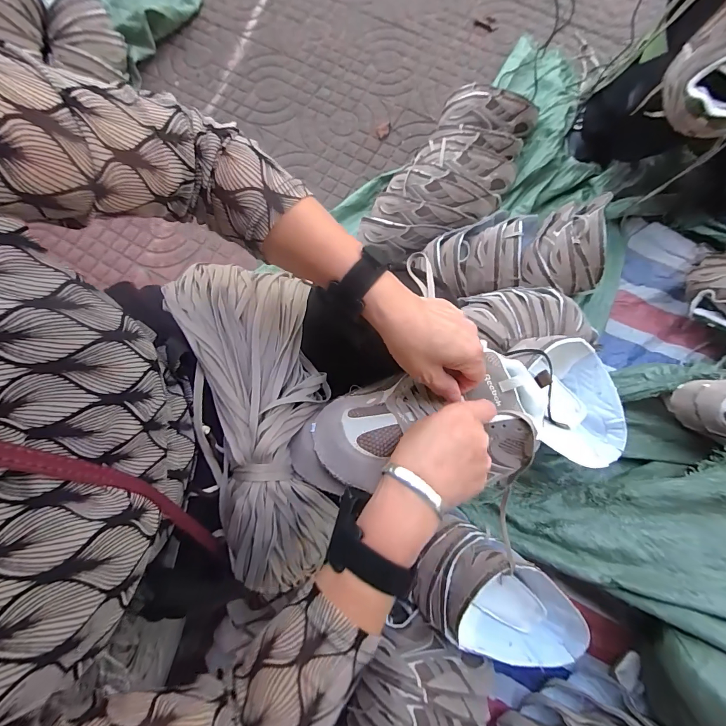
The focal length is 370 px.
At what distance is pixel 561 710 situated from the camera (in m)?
0.67

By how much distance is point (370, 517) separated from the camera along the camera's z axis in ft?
0.91

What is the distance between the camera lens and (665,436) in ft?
2.62

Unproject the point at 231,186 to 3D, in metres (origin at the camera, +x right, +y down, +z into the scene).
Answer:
(-0.098, -0.132, 0.278)

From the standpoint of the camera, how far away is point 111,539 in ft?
0.67

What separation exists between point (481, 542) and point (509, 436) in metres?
0.37

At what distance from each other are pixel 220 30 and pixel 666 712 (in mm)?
1958

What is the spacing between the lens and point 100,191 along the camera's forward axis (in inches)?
8.77

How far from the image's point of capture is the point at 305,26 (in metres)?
1.14

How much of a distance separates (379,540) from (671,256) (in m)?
1.07

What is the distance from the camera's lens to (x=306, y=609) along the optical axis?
0.852 ft

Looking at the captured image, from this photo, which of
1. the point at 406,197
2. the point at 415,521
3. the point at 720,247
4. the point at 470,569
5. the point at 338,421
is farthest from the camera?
the point at 720,247

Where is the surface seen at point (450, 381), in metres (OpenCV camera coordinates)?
(0.083, 0.018, 0.349)

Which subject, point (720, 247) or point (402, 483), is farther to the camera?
point (720, 247)

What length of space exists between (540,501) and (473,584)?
0.26 m

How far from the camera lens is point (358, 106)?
1.06 meters

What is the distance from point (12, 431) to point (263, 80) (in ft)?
4.15

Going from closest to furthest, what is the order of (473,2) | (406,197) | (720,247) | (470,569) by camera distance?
(470,569) < (406,197) < (720,247) < (473,2)

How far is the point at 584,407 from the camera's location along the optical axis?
2.164ft

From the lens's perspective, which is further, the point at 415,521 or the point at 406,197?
the point at 406,197

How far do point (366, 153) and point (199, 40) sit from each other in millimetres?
652

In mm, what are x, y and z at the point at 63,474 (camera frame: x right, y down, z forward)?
(-161, 60, 199)
